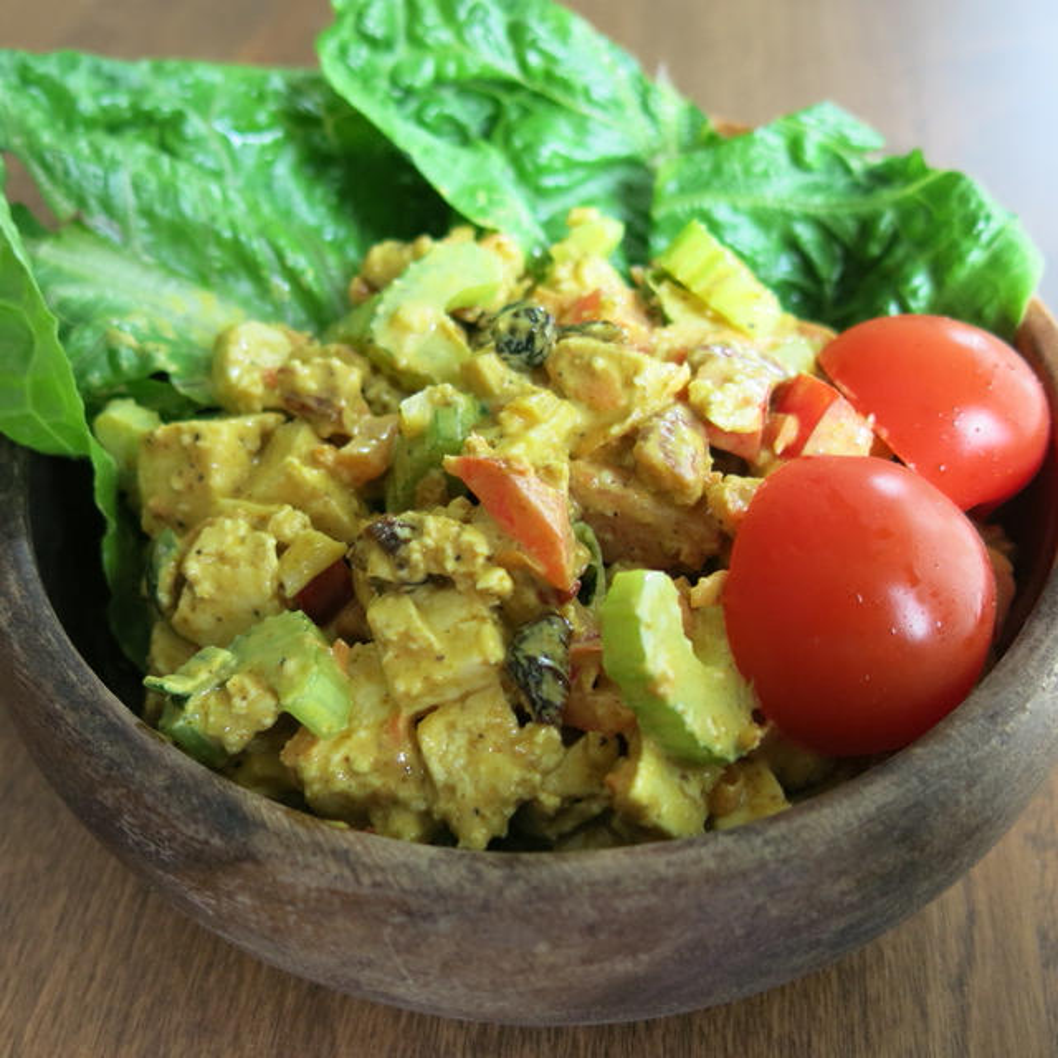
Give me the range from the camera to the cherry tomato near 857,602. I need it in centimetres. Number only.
20.9
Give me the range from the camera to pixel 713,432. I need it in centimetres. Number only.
23.1
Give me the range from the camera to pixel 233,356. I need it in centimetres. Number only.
25.4
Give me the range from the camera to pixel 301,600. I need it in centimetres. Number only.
22.8
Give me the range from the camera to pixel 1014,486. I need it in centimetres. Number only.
24.2
